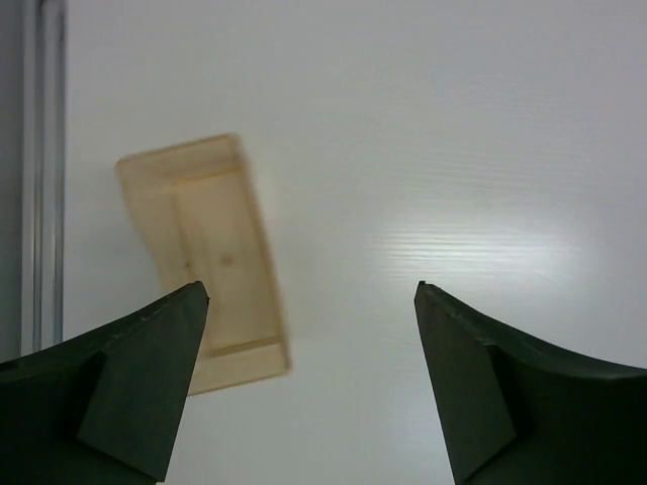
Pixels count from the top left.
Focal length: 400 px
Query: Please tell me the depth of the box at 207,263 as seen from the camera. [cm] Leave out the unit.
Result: 32.3
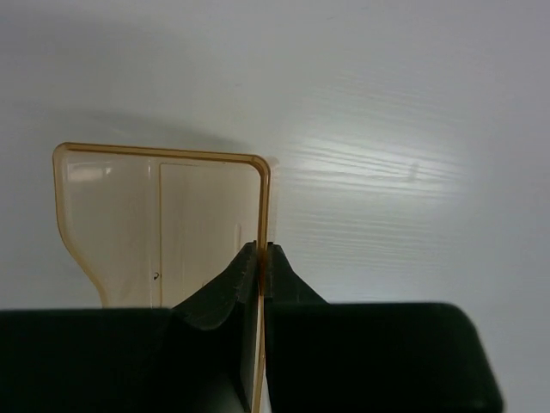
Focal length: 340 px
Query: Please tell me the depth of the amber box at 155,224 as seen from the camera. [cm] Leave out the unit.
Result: 17.7
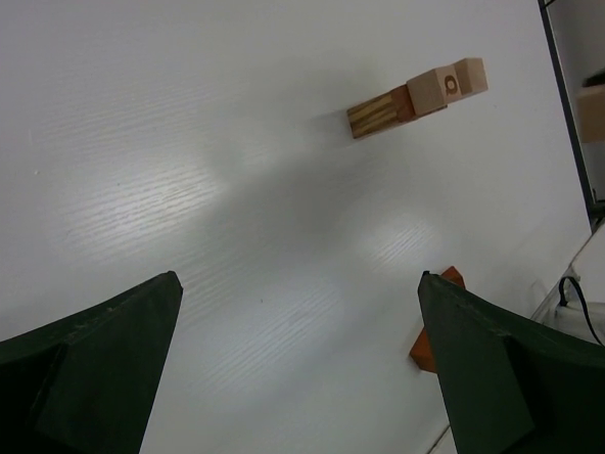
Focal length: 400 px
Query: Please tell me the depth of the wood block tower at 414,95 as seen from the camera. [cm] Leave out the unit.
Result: 33.5
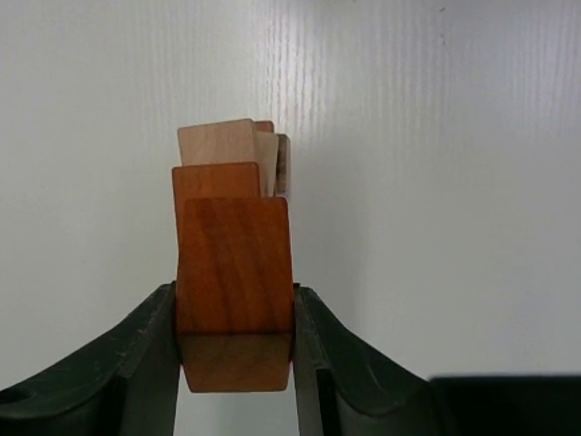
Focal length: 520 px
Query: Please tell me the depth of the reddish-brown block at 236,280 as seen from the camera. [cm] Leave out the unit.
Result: 13.3
